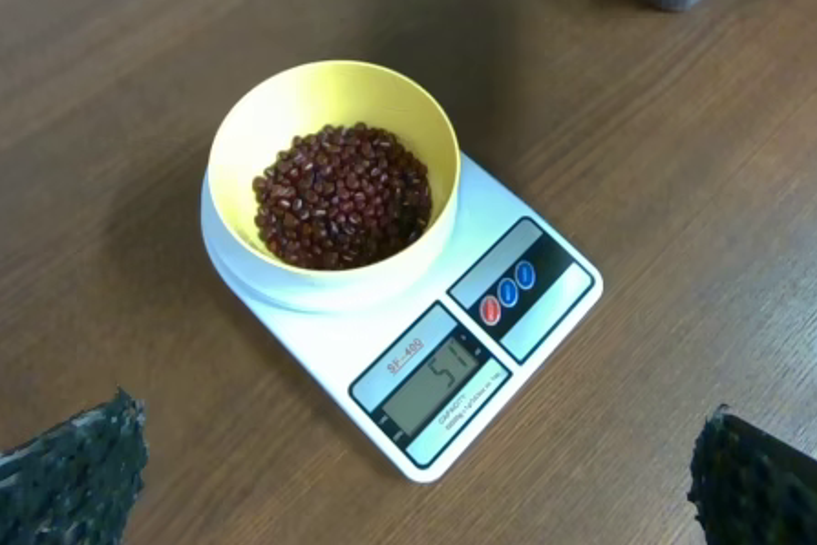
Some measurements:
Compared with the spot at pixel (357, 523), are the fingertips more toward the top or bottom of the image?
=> top
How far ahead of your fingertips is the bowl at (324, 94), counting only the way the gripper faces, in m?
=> 0.250 m
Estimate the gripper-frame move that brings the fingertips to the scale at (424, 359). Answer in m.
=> left 0.001 m, then down 0.123 m, then forward 0.177 m
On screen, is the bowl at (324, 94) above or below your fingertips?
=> above
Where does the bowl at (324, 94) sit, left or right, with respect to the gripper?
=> left
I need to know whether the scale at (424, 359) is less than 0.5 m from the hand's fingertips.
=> yes
